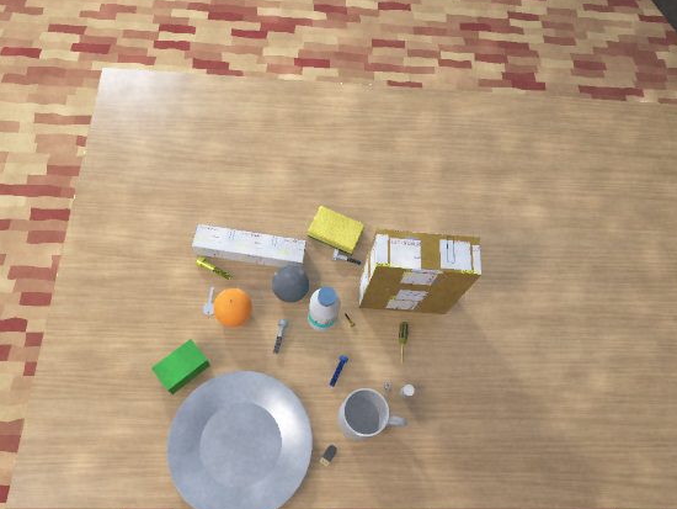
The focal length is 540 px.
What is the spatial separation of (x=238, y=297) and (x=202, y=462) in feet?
0.888

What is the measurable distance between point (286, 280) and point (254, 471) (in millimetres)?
315

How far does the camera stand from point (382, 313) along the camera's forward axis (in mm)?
995

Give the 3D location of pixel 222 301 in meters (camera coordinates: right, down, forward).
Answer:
(-0.198, 0.079, 0.915)

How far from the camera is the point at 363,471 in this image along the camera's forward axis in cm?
88.2

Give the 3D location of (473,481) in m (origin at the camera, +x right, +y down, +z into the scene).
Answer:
(0.223, 0.375, 0.893)

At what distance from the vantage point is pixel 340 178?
1.104 meters

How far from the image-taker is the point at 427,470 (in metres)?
0.893

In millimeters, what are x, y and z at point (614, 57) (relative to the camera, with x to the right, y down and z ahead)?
(1272, -906, 2506)

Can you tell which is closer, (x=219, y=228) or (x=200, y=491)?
(x=200, y=491)

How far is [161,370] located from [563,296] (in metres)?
0.749

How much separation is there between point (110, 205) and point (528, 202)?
837 millimetres

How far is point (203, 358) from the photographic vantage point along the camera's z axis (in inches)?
34.97

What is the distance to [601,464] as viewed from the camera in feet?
3.033

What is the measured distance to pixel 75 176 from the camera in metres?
1.994

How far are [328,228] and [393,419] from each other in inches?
14.61

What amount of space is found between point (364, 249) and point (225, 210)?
28.1 centimetres

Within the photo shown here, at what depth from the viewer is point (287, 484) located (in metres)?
0.848

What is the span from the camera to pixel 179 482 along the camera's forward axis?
2.729 ft
